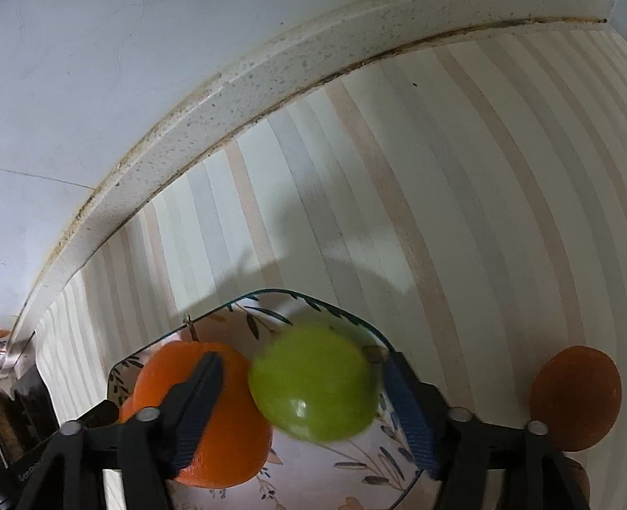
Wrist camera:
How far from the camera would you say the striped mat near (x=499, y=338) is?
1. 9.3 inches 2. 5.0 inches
2. 5.0 inches

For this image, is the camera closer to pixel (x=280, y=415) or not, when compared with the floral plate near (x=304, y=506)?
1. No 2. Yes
2. Yes

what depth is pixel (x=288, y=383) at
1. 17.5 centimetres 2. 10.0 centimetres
2. 10.0 centimetres

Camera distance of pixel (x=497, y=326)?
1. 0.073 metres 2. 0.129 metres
2. 0.129 metres

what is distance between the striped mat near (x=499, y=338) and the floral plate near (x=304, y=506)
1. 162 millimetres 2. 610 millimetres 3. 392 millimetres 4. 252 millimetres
1. 162 millimetres

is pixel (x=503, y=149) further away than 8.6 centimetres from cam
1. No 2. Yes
2. Yes

